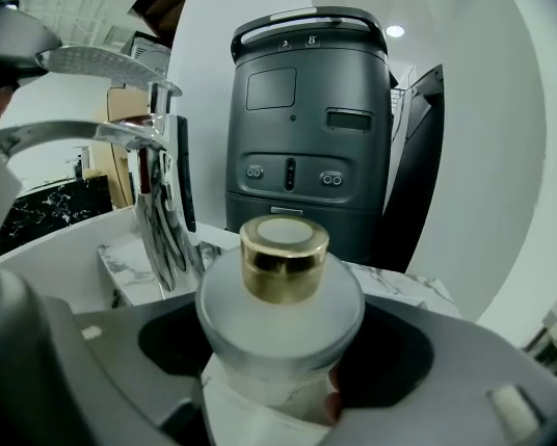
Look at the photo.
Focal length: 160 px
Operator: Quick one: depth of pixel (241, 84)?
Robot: 0.401 m
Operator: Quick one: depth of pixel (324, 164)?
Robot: 0.393 m
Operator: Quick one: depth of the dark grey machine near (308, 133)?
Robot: 0.377 m
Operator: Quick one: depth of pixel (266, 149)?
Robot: 0.431 m
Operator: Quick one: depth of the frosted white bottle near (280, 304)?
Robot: 0.076 m
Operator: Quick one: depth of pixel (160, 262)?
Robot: 0.118 m
